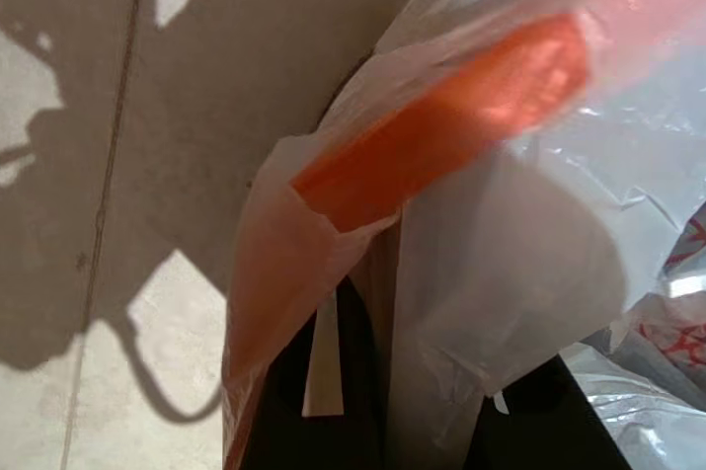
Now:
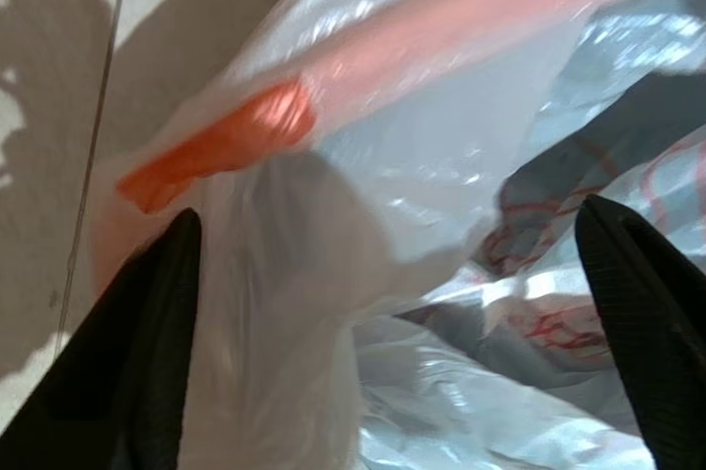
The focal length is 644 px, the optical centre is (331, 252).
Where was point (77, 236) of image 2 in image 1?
[106, 190]
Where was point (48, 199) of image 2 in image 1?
[73, 148]
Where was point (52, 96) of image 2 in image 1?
[76, 27]
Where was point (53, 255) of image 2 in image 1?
[80, 211]
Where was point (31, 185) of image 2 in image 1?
[53, 131]
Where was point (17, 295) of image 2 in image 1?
[40, 256]
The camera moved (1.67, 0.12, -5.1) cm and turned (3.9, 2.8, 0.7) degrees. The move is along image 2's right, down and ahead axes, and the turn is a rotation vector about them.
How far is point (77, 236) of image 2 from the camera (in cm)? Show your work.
Same point in image 1: (106, 190)
Lens distortion: small
With the camera's turn undone = (106, 190) rotated by (-3.9, -2.8, -0.7) degrees = (71, 236)
Shift in x = 71 − 77 = -6 px, too small to triangulate
Estimated depth ≈ 38.5 cm
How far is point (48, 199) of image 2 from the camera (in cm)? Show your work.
Same point in image 1: (73, 148)
Lens distortion: small
With the camera's turn undone = (73, 148) rotated by (-3.9, -2.8, -0.7) degrees = (37, 194)
Shift in x = 37 − 48 = -11 px
Pixels from centre = 37 − 331 = -294 px
Depth = (focal length × move right − pixels from centre × move ahead) ÷ shift = (644 × 1.67 − (-294) × (-5.1)) ÷ (-11) = (1075.48 − 1499.4) ÷ (-11) = -423.92 ÷ (-11) = 38.5 cm
